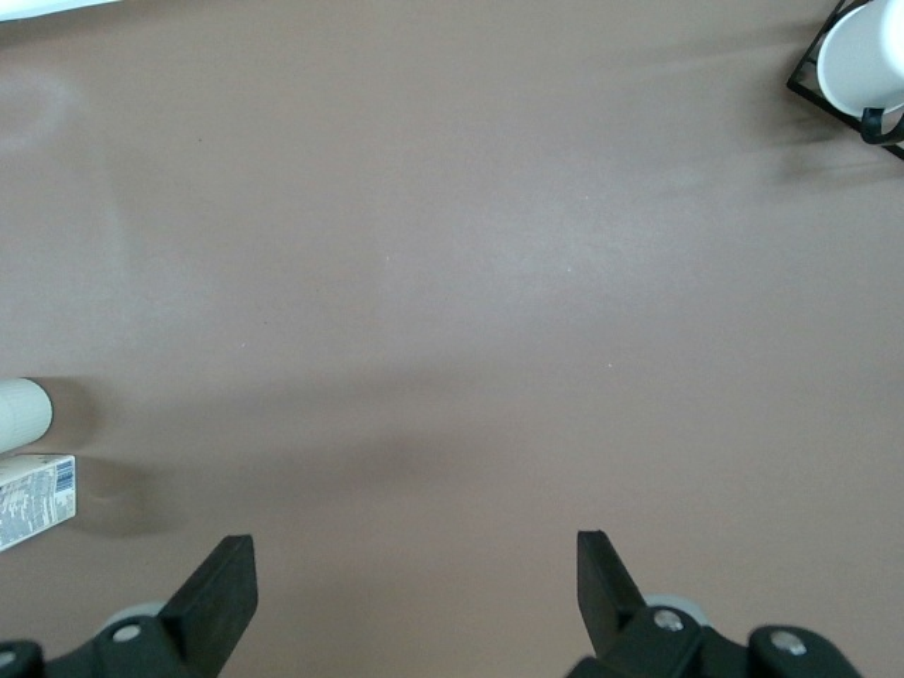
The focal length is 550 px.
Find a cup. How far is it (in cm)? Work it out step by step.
Position in the image: (21, 407)
Edges: (26, 379), (26, 445)
Size in pixels = 445 − 379 = 66 px
Physical size ≈ 7.3 cm
Distance = focal length × physical size ÷ size in pixels = 550 × 7.3 ÷ 66 = 60.8 cm
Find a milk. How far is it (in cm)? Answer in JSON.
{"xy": [31, 502], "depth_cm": 57.3}
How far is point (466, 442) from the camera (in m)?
0.604
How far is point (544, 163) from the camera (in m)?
0.580
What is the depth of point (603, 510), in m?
0.601
